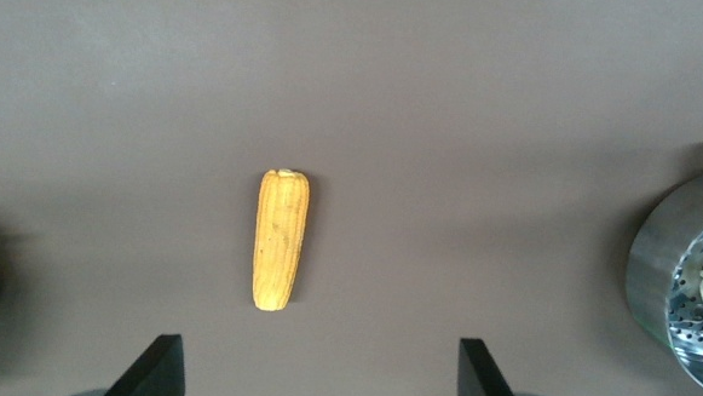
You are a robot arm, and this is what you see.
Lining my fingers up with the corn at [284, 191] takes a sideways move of 5.8 centimeters left.
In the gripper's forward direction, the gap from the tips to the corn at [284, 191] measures 31.0 centimeters.
